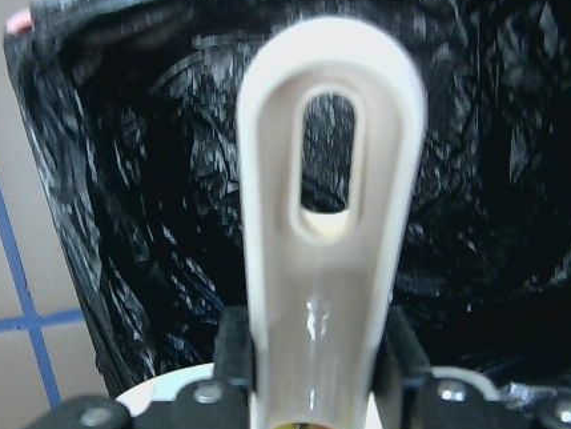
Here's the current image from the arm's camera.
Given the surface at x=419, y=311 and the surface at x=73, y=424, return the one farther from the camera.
surface at x=419, y=311
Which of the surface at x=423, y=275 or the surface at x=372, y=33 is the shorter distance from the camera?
surface at x=372, y=33
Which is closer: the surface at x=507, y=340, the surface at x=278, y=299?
surface at x=278, y=299
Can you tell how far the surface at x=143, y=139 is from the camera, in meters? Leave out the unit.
0.380
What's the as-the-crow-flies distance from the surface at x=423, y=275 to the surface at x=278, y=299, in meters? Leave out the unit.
0.289
